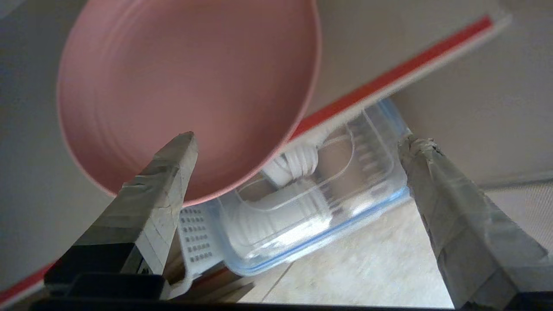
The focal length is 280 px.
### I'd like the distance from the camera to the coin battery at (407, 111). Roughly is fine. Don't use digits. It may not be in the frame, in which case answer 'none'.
none

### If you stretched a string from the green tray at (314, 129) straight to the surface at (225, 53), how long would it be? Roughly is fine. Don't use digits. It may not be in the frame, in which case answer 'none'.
none

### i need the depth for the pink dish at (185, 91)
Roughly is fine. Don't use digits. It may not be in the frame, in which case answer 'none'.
Twenty-two centimetres.

